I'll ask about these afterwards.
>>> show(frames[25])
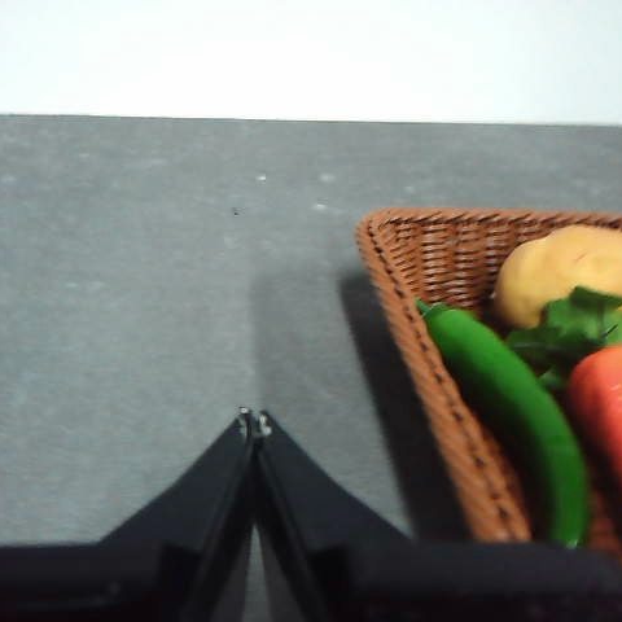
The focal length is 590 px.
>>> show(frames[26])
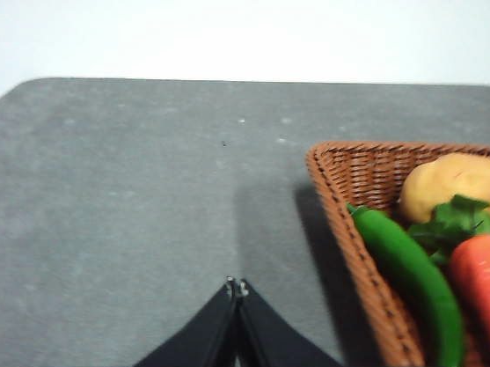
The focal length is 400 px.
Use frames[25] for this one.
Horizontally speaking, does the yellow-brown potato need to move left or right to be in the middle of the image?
left

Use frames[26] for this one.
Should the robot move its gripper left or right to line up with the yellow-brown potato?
right

